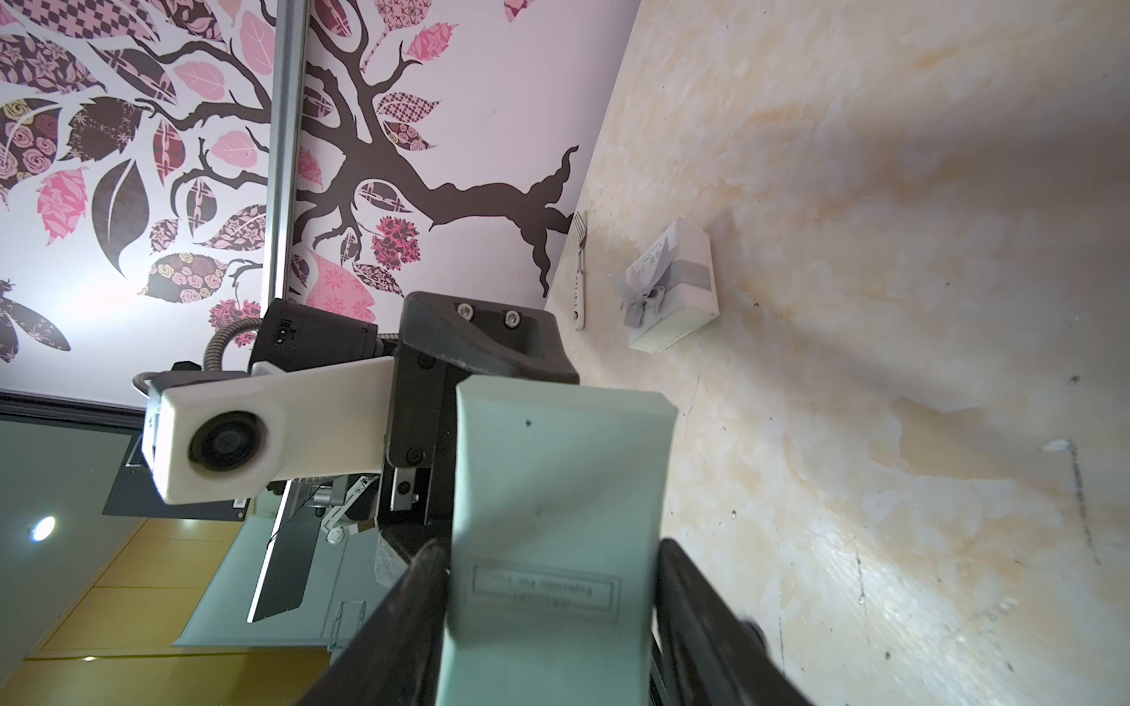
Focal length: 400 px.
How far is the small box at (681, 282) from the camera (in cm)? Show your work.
True span ~ 6.5 cm
Edge pixels: (631, 290), (714, 277)
Span in pixels = sqrt((714 - 631)**2 + (290 - 277)**2) = 84 px
Distance from the camera = focal length * true span / span in pixels = 400 * 6.5 / 84 = 31.0 cm
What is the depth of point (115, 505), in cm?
72.4
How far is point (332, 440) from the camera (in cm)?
15.9
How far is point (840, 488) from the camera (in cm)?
19.3
